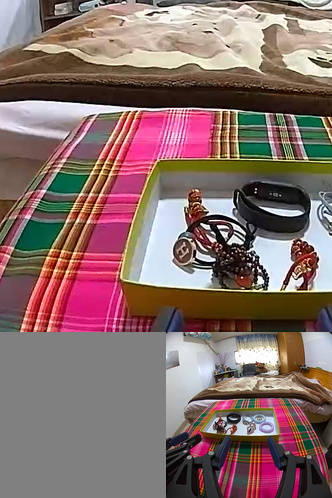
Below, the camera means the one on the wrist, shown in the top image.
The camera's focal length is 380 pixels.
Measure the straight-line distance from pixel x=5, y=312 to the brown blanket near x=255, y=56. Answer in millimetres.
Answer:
It comes to 863 mm.
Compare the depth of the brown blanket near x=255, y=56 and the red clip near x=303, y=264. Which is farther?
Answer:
The brown blanket is the farther one.
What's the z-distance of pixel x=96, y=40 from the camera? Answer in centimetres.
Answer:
I'd estimate 99.7 cm.
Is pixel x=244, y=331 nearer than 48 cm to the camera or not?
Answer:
Yes.
